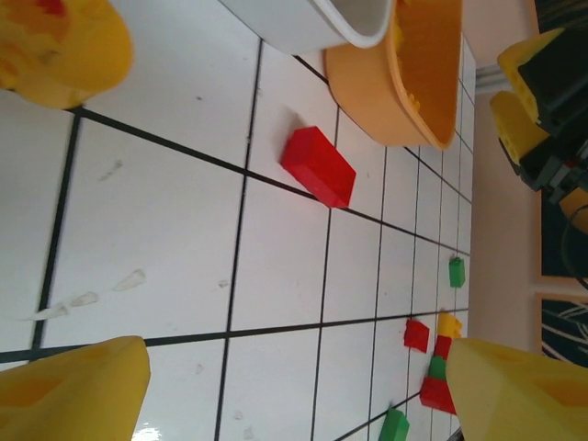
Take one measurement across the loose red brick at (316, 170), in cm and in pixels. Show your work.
Real size ≈ 3.7 cm
Opposite edges: (302, 185), (337, 150)
Size in the image = sqrt((337 - 302)^2 + (185 - 150)^2) = 49 px
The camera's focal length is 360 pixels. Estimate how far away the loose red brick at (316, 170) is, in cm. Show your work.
Depth = focal length * real size / size in the image = 360 * 3.7 / 49 = 27.2 cm
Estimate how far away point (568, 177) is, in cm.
25.5
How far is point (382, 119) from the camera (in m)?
0.310
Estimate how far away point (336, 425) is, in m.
0.311
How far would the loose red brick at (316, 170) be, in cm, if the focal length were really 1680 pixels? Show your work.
Depth = focal length * real size / size in the image = 1680 * 3.7 / 49 = 126.9 cm
